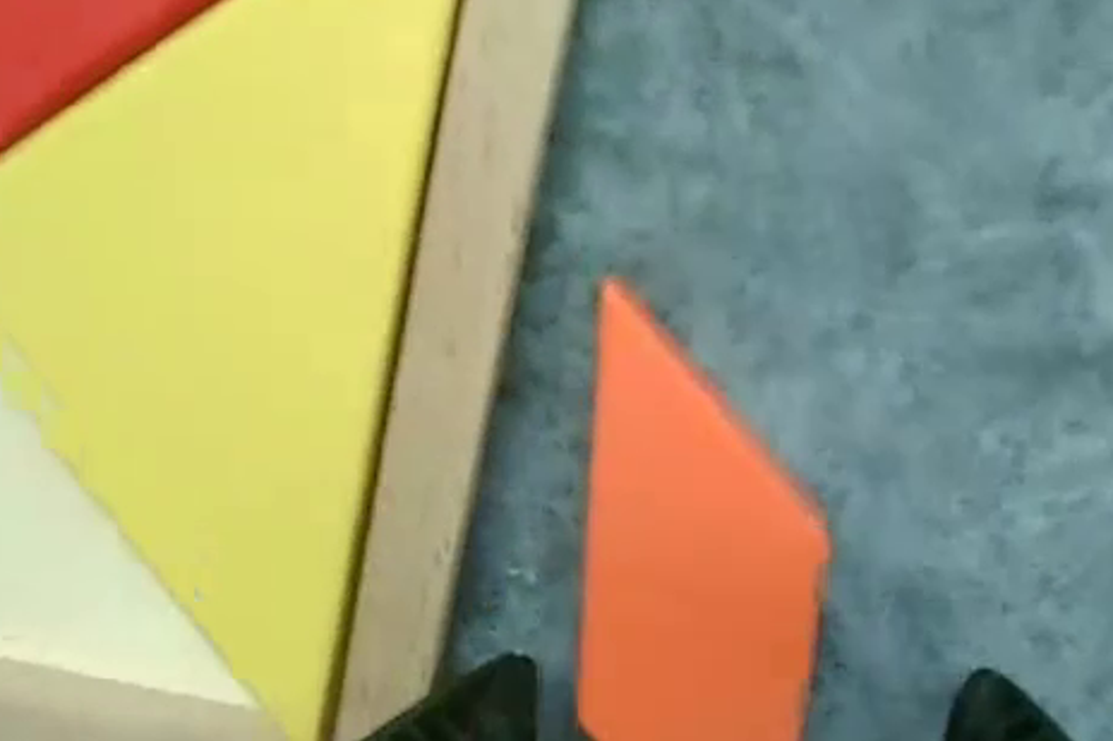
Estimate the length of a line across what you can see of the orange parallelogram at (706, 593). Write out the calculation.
True size ≈ 2.5 cm
Opposite edges: (584, 586), (824, 601)
Size in pixels = √((824 − 584)² + (601 − 586)²) = 240 px
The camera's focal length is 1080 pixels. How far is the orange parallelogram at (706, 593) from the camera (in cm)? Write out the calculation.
Depth = focal length × true size / size in pixels = 1080 × 2.5 / 240 = 11.2 cm
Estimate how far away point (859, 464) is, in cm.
11.5
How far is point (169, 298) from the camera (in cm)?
10.3
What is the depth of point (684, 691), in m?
0.117
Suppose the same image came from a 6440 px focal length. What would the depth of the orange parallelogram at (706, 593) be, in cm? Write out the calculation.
Depth = focal length × true size / size in pixels = 6440 × 2.5 / 240 = 67.1 cm
